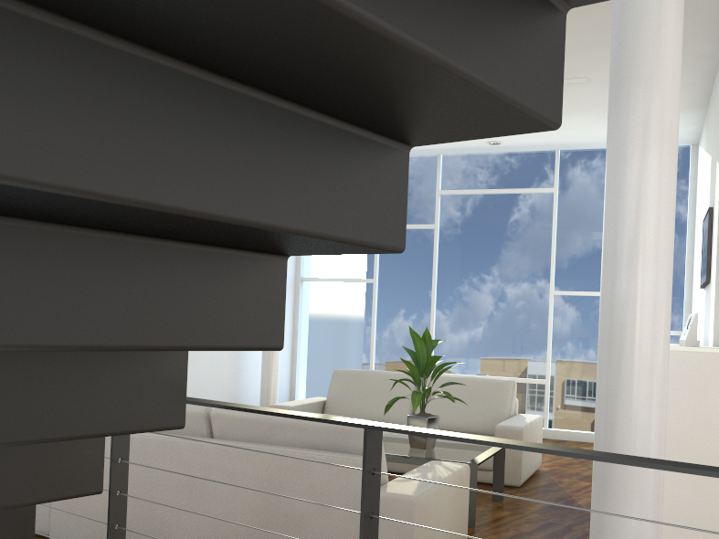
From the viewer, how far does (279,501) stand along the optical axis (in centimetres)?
267

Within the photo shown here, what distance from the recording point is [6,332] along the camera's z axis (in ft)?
3.24

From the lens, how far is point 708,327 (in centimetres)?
449

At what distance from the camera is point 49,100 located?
772 mm

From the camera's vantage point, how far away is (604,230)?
181cm

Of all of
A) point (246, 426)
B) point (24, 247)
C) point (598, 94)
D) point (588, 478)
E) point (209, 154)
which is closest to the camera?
point (209, 154)

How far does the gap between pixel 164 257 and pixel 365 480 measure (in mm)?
512

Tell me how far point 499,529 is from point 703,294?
231cm

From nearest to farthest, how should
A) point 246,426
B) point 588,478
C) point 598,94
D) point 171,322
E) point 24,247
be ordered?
point 24,247 < point 171,322 < point 246,426 < point 588,478 < point 598,94

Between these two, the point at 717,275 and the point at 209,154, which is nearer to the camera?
the point at 209,154

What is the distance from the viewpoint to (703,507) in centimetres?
230

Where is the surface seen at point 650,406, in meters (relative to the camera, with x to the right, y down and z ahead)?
(0.61, 0.29, 1.71)

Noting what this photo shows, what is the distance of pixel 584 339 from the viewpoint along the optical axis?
6.73m

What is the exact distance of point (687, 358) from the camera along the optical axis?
7.69 ft

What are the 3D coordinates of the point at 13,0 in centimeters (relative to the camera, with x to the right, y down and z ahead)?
(-31, -24, 74)

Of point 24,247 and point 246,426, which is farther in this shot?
point 246,426

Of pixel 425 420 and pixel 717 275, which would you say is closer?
pixel 425 420

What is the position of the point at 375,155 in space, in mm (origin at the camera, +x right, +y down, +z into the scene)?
(24, -168, 1214)

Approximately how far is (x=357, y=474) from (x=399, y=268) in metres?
4.79

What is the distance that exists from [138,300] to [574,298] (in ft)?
19.7

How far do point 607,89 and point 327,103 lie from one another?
451cm

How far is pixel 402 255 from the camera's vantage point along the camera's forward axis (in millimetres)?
7309

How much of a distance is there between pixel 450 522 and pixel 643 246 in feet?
5.08
